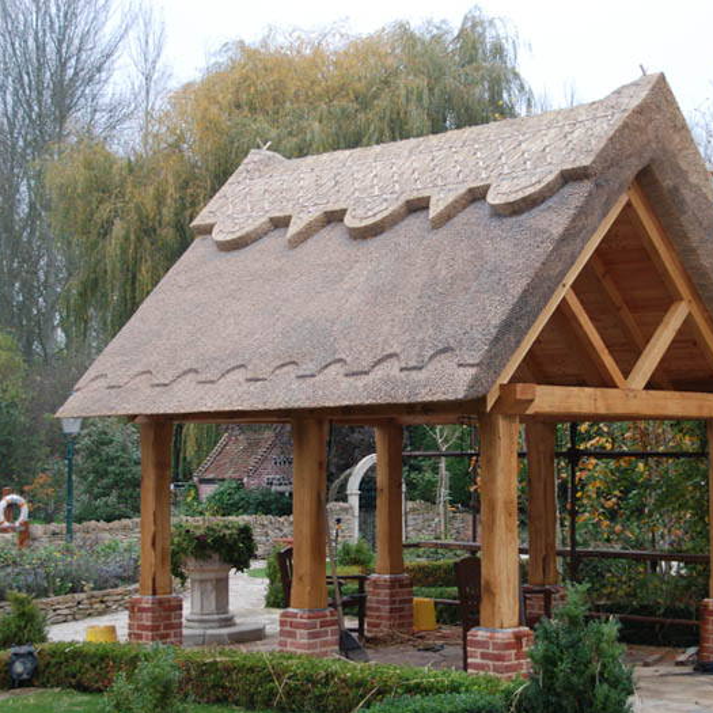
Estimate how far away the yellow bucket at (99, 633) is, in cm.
1122.7
